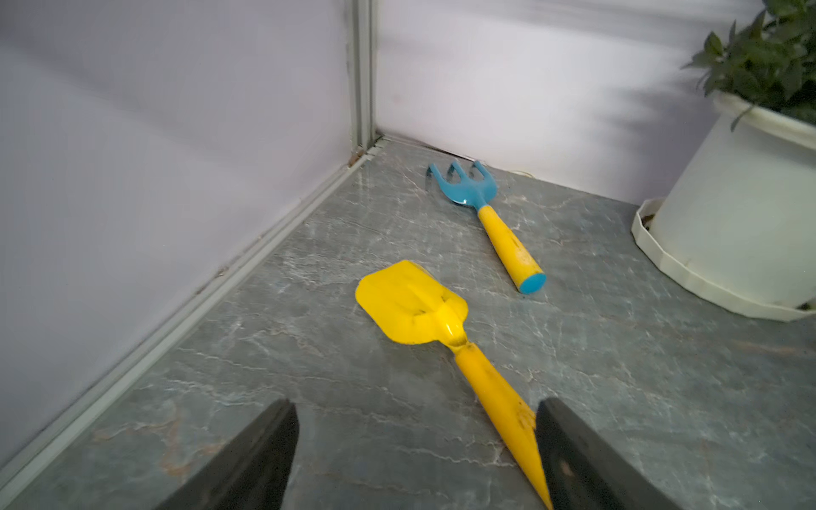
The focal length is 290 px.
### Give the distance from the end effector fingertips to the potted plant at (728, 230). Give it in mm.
roughly 312 millimeters

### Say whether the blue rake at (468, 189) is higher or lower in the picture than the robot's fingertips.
The blue rake at (468, 189) is higher in the picture.

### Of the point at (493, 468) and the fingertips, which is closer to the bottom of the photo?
The point at (493, 468) is closer to the bottom edge than the fingertips.

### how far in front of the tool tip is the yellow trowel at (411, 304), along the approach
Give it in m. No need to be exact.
The yellow trowel at (411, 304) is 0.11 meters ahead.

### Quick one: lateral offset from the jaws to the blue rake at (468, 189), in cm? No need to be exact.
7 centimeters to the right, approximately.

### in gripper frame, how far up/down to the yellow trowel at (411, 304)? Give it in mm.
The gripper should go 39 millimeters down.

